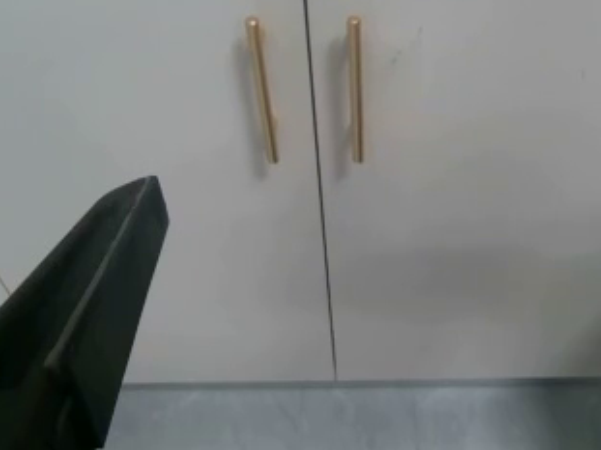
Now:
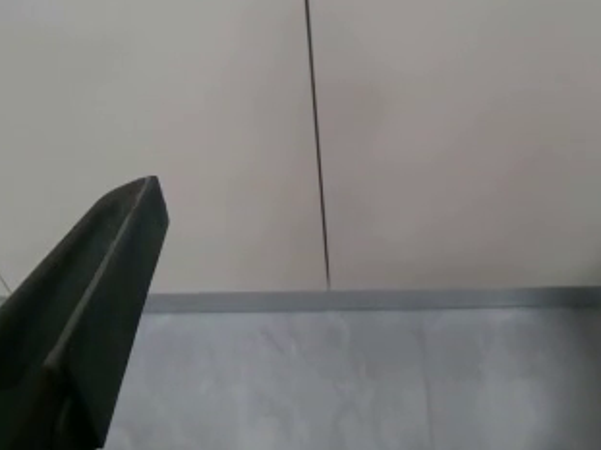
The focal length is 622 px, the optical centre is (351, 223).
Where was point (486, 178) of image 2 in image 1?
[464, 304]
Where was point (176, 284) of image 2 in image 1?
[200, 374]
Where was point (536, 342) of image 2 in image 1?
[512, 417]
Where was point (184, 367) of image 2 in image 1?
[213, 439]
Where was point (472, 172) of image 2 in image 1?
[453, 301]
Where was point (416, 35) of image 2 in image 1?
[405, 215]
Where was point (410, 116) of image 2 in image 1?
[402, 265]
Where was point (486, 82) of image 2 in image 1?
[461, 243]
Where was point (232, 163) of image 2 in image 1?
[258, 296]
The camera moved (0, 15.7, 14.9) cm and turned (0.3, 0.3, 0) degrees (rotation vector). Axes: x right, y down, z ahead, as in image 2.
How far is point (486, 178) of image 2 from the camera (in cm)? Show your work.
In image 1: (464, 304)
Lens distortion: small
Corrected for the turn = (464, 304) rotated by (-0.3, -0.3, 0) degrees = (461, 307)
Parallax in y = 307 - 178 = 129 px
Pixels from centre = 307 - 223 = 84 px
Depth = (focal length * move down - pixels from centre * move ahead) / parallax = (622 * 15.7 - 84 * 14.9) / 129 = (9765.4 - 1251.6) / 129 = 8513.8 / 129 = 66.0 cm
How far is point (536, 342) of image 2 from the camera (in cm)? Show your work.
In image 1: (512, 417)
Lens distortion: small
Corrected for the turn = (512, 417) rotated by (-0.3, -0.3, 0) degrees = (509, 420)
Parallax in y = 420 - 342 = 78 px
Pixels from centre = 420 - 223 = 197 px
Depth = (focal length * move down - pixels from centre * move ahead) / parallax = (622 * 15.7 - 197 * 14.9) / 78 = (9765.4 - 2935.3) / 78 = 6830.1 / 78 = 87.6 cm
